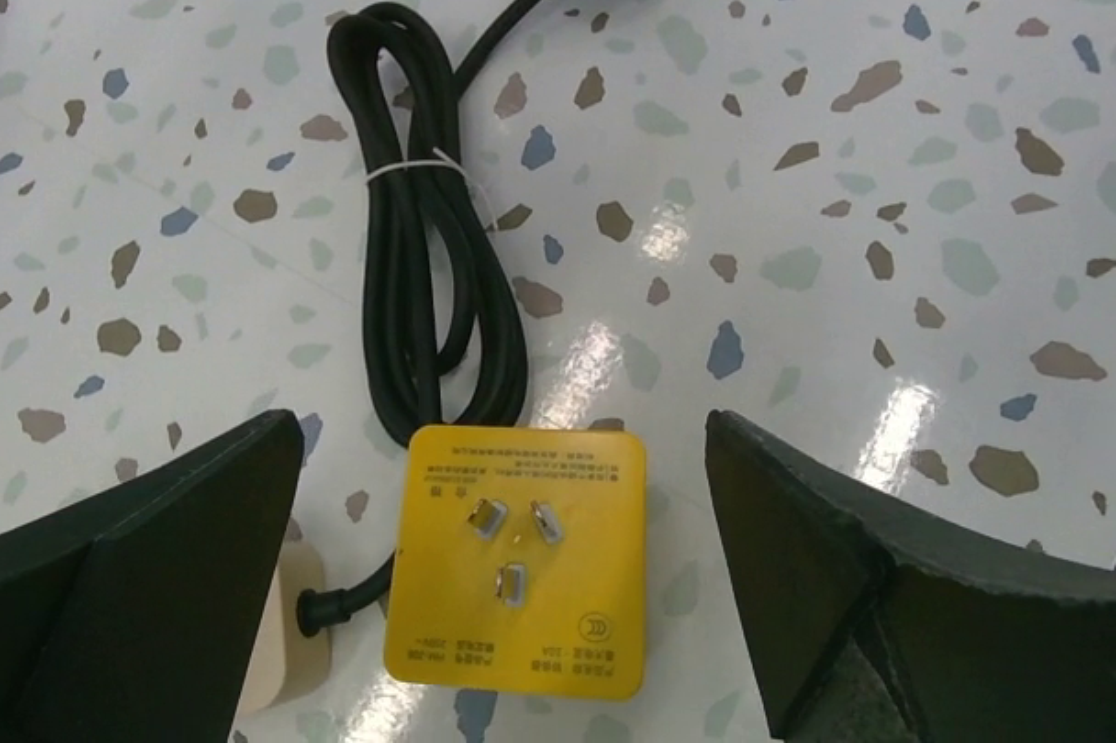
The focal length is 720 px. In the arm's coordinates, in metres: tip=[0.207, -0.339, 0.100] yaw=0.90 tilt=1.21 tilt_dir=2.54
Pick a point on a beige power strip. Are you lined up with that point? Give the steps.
Beige power strip: at (290, 661)
Where the gripper would land if lowered straight down: (523, 447)
Error right in the picture ~ -0.074 m
Error up in the picture ~ -0.052 m
Picture right, in the arm's axes = (cos(yaw), sin(yaw)) = (cos(0.90), sin(0.90)) = (0.622, 0.783)
Picture up, in the arm's axes = (-sin(yaw), cos(yaw)) = (-0.783, 0.622)
Move = error right * picture right + error up * picture up = -0.074 * (0.622, 0.783) + (-0.052) * (-0.783, 0.622) = (-0.005, -0.090) m
New position = tip + move = (0.207, -0.339) + (-0.005, -0.090) = (0.202, -0.429) m
Distance to move = sqrt((-0.005)**2 + (-0.090)**2) = 0.090 m
Lined up (within 0.02 m)? 0.090 >= 0.02, so no
